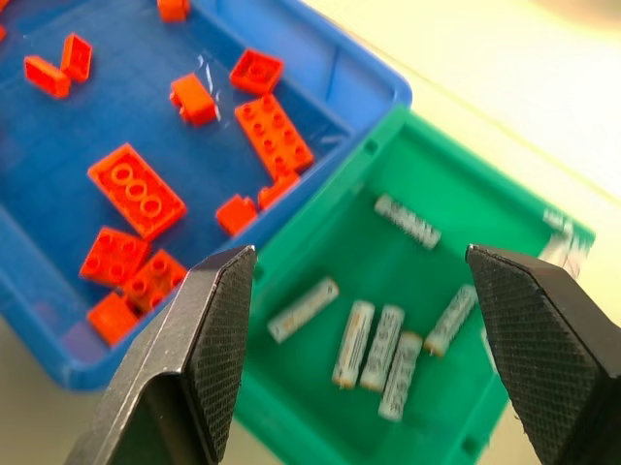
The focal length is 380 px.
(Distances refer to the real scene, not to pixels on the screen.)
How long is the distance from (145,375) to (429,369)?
0.201 metres

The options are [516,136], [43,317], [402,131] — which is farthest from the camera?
[516,136]

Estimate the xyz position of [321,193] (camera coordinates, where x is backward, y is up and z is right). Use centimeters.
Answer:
(-19.9, 2.0, 0.8)

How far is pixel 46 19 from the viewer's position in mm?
290

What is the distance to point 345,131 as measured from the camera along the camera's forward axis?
0.275m

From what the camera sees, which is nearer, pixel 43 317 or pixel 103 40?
pixel 43 317

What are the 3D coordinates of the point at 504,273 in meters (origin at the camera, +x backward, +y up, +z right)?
(-0.083, -0.009, 0.043)

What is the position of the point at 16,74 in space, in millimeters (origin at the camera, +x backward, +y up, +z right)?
(-268, 112, -205)

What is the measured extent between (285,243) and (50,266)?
14.0cm

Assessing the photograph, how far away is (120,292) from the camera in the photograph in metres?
0.212

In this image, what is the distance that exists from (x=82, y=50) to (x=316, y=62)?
0.567 ft

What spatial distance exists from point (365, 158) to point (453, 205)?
6.6 centimetres

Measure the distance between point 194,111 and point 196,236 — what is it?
88 millimetres

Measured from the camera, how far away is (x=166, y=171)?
0.819 ft

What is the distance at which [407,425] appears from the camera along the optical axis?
207mm

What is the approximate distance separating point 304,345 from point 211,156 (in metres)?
0.137

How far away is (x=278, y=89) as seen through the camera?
0.930 feet

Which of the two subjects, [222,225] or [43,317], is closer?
[43,317]

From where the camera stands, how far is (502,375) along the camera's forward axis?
0.085m

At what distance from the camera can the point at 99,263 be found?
21.4 cm

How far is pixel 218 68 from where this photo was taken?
0.289 meters

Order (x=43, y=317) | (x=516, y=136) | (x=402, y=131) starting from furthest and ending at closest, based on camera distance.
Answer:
(x=516, y=136), (x=402, y=131), (x=43, y=317)
